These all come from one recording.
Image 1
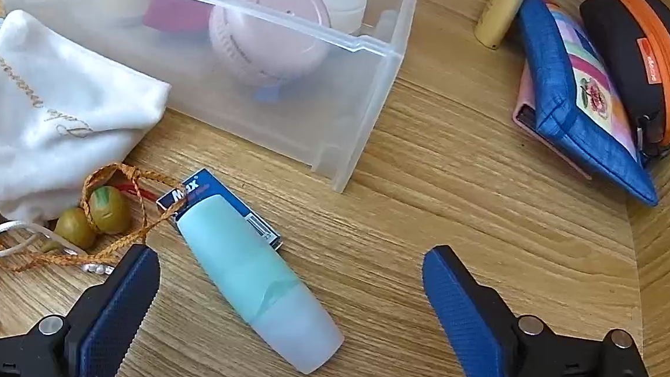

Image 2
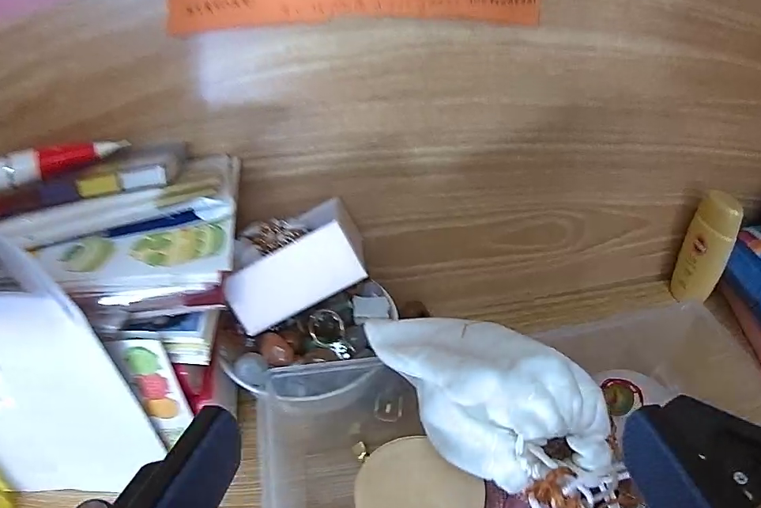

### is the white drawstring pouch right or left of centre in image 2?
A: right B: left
A

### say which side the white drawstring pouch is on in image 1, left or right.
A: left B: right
A

